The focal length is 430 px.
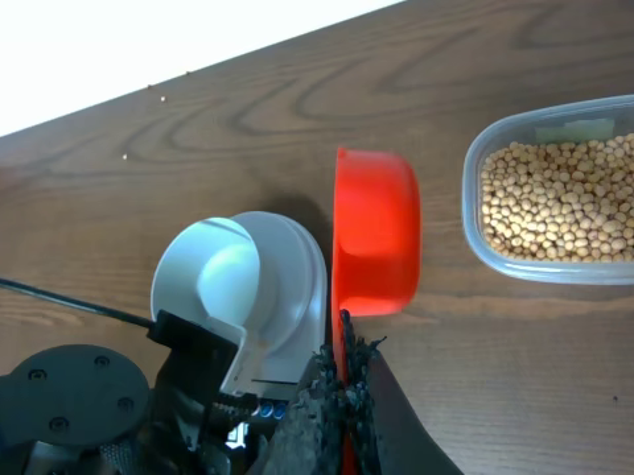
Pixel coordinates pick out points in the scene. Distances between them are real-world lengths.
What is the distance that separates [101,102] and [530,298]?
0.69 metres

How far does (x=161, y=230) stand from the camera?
0.54 m

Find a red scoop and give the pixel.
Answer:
(378, 230)

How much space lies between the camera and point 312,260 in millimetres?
389

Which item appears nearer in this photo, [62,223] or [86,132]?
[62,223]

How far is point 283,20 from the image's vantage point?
1.660 feet

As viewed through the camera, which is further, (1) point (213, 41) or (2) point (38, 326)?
(2) point (38, 326)

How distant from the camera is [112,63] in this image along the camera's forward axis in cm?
60.5

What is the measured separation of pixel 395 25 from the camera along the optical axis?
46.1cm

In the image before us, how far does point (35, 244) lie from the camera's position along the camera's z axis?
0.66 meters

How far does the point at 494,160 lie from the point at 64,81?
2.094ft

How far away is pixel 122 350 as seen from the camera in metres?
0.51

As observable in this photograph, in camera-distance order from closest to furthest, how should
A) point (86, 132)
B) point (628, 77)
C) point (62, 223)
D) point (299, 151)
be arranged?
point (628, 77)
point (299, 151)
point (62, 223)
point (86, 132)

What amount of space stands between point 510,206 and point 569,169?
0.05 m

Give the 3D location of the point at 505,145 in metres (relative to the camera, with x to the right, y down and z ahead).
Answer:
(0.138, -0.067, 0.308)

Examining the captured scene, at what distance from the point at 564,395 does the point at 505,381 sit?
0.04m

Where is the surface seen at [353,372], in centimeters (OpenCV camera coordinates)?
(0.7, 2.6, 8.4)

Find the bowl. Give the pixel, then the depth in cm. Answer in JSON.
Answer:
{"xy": [239, 297], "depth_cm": 40.3}

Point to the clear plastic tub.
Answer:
(484,244)

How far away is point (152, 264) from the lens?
0.53m

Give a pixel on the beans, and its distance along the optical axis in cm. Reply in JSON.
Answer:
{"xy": [602, 186], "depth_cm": 27.3}
